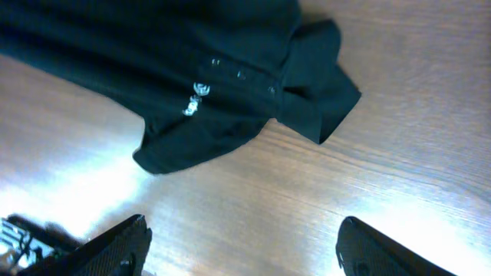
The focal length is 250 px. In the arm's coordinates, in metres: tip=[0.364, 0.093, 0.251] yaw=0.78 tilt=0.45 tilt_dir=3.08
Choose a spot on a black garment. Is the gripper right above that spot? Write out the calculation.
Black garment: at (139, 50)
Spot straight below the gripper: (302, 145)
Error right in the image ≈ -0.217 m
Error up in the image ≈ 0.129 m
Image right, in the arm's axes = (cos(yaw), sin(yaw)) = (cos(0.78), sin(0.78)) = (0.711, 0.703)
Image up, in the arm's axes = (-sin(yaw), cos(yaw)) = (-0.703, 0.711)
Move = error right × image right + error up × image up = -0.217 × (0.711, 0.703) + 0.129 × (-0.703, 0.711) = (-0.245, -0.061) m
Target = tip + move = (0.364, 0.093) + (-0.245, -0.061) = (0.119, 0.032) m
Distance to move = √((-0.245)² + (-0.061)²) = 0.252 m
Lined up (within 0.02 m)? 0.252 ≥ 0.02, so no
